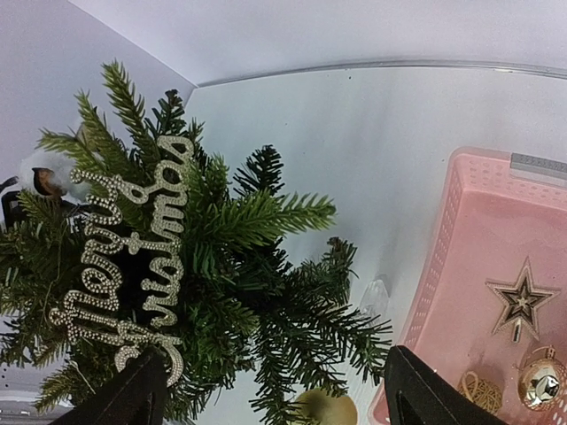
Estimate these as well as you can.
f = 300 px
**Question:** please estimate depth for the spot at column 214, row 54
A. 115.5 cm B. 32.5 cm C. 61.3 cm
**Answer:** C

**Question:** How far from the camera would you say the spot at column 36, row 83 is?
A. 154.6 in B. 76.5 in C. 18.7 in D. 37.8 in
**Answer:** C

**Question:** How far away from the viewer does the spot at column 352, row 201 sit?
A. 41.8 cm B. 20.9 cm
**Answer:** A

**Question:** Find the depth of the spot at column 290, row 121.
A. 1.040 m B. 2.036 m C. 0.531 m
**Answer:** C

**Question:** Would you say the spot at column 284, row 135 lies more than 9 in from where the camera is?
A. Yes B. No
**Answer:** A

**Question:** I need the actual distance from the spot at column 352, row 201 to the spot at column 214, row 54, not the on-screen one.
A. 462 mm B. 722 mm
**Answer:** A

